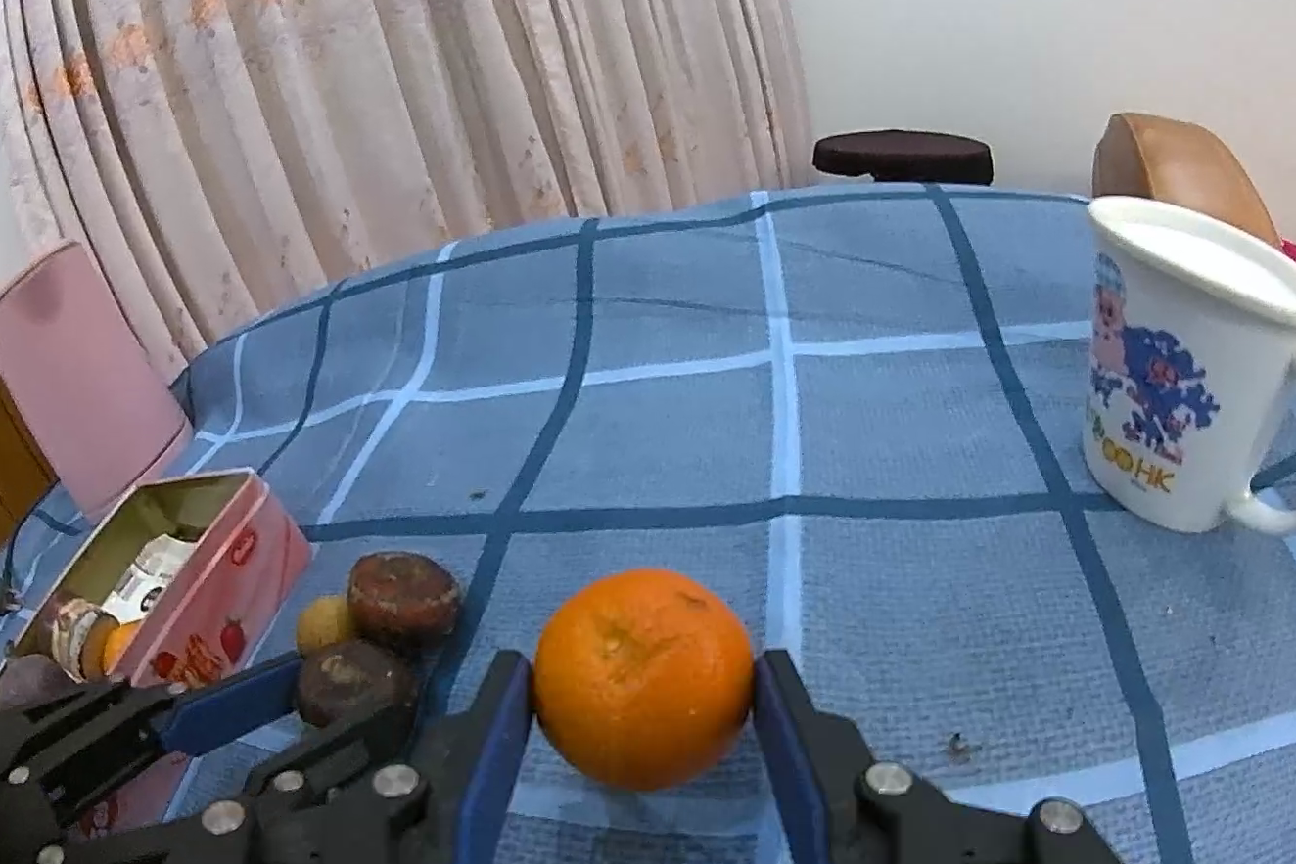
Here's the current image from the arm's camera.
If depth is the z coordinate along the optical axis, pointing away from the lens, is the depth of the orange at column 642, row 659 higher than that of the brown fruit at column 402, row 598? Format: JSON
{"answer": "no"}
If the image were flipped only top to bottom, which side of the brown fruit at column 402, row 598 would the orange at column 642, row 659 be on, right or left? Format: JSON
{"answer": "right"}
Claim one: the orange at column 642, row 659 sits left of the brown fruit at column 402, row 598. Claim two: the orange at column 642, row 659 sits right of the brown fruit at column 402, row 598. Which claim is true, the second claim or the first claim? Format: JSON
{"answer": "the second claim"}
